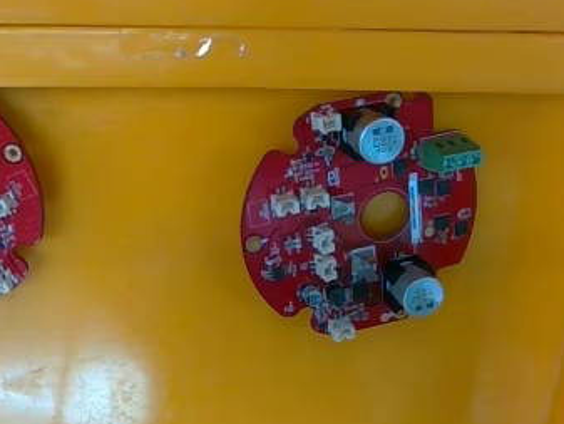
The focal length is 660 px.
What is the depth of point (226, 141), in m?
0.237
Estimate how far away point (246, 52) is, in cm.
16.3
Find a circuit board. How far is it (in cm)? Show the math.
Location: (295, 222)
Edges: (251, 275), (428, 171)
Size in the image = √((428 − 251)² + (275 − 171)²) = 205 px
True size ≈ 7.4 cm
Depth = focal length × true size ÷ size in the image = 660 × 7.4 ÷ 205 = 23.8 cm
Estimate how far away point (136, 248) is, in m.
0.250
